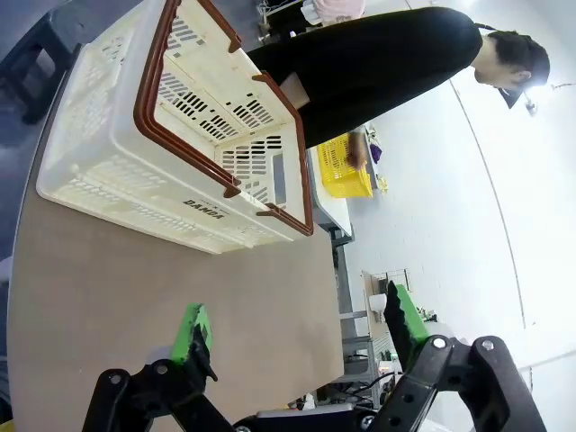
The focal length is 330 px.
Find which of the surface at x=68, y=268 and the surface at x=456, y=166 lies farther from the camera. The surface at x=456, y=166
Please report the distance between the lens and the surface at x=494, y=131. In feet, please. Around 14 feet
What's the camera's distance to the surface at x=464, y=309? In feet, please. Around 13 feet
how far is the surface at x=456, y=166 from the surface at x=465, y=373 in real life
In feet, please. Around 16 feet
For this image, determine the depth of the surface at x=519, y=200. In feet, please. Around 12 feet
